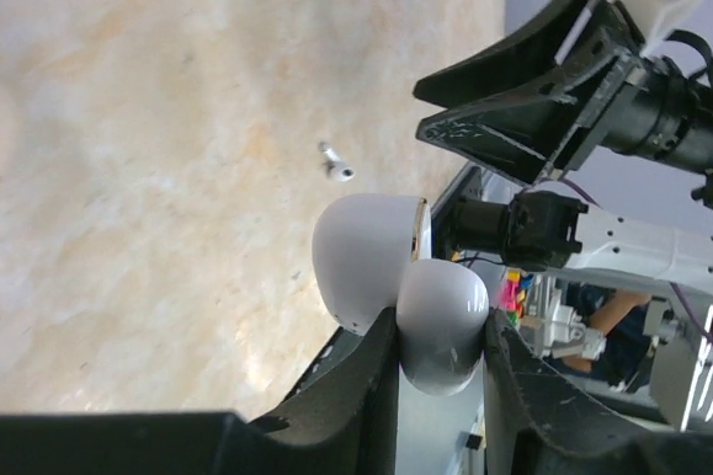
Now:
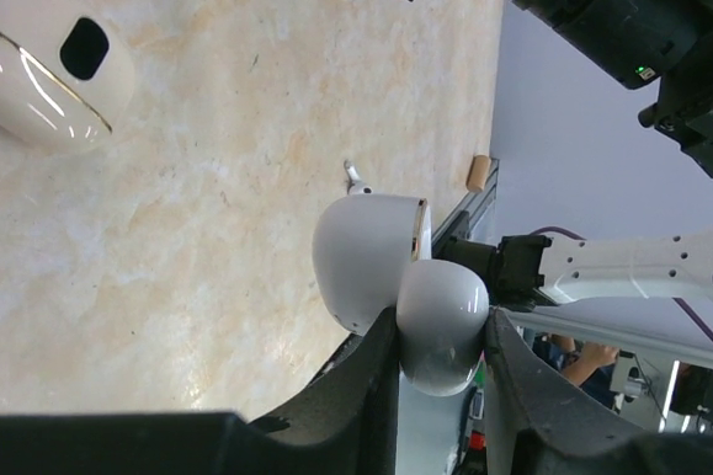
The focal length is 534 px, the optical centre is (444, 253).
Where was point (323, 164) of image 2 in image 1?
[292, 152]
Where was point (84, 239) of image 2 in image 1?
[4, 286]
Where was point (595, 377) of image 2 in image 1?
[632, 314]
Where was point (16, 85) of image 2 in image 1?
out of view
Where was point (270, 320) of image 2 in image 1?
[249, 321]
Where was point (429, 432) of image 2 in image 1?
hidden
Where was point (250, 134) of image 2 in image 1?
[195, 138]
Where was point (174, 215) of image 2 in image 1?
[113, 241]
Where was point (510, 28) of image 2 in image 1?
out of view
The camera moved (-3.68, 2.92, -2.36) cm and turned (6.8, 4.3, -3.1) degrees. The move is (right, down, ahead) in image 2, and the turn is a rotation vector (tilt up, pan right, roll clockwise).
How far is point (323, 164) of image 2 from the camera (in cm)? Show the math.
In image 1: (292, 152)
Lens distortion: small
Without the rotation = (292, 152) rotated by (-6.8, -4.3, 3.1) degrees = (255, 206)
Parallax in x = 255 - 323 = -68 px
Pixels from centre = 255 - 444 = -189 px
Depth = (focal length × move right - pixels from centre × move ahead) / parallax = (534 × (-3.68) - (-189) × (-2.36)) / (-68) = (-1965.12 - 446.04) / (-68) = -2411.16 / (-68) = 35.5 cm
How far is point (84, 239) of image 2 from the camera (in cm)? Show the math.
In image 1: (4, 286)
Lens distortion: small
Without the rotation = (4, 286) rotated by (-6.8, -4.3, 3.1) degrees = (-77, 328)
Parallax in x = -77 - 84 = -161 px
Pixels from centre = -77 - 444 = -521 px
Depth = (focal length × move right - pixels from centre × move ahead) / parallax = (534 × (-3.68) - (-521) × (-2.36)) / (-161) = (-1965.12 - 1229.56) / (-161) = -3194.68 / (-161) = 19.8 cm
